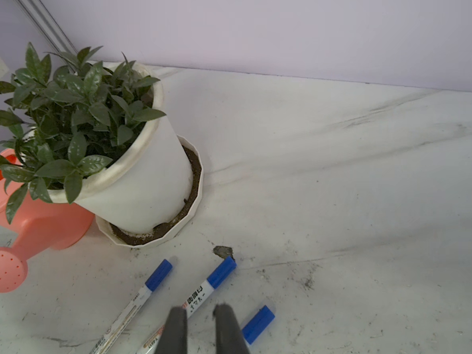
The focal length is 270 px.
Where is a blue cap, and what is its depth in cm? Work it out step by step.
Location: (225, 268)
Endpoints: (210, 284), (233, 259)
Size in pixels = √((233 - 210)² + (284 - 259)²) = 34 px
Physical size ≈ 3.5 cm
Distance from the camera = focal length · physical size / size in pixels = 270 · 3.5 / 34 = 27.8 cm
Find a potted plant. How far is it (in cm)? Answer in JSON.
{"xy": [87, 132], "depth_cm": 23.1}
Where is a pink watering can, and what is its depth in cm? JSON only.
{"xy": [48, 225], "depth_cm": 31.7}
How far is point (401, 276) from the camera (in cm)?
24.3
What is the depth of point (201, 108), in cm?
43.8
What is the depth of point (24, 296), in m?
0.37
